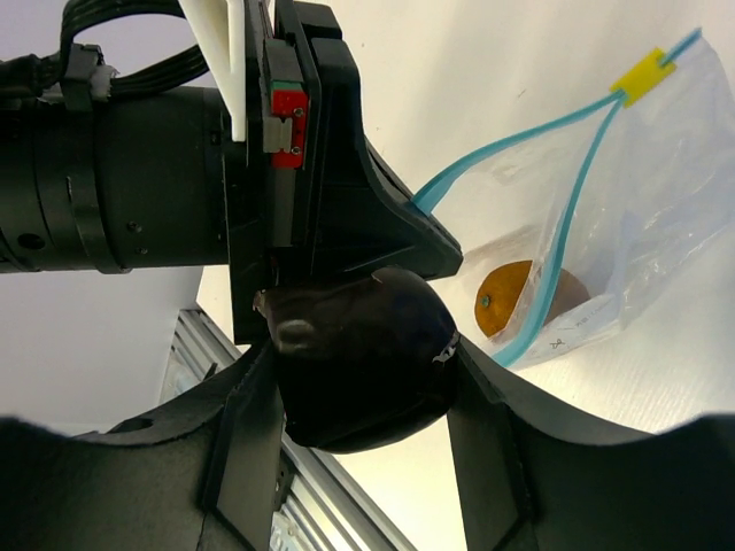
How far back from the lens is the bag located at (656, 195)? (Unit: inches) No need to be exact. 11 in.
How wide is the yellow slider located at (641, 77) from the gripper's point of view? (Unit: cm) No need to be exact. 2 cm.
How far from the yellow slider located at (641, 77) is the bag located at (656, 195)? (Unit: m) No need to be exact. 0.08 m.
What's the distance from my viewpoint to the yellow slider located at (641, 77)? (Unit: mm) 293 mm.
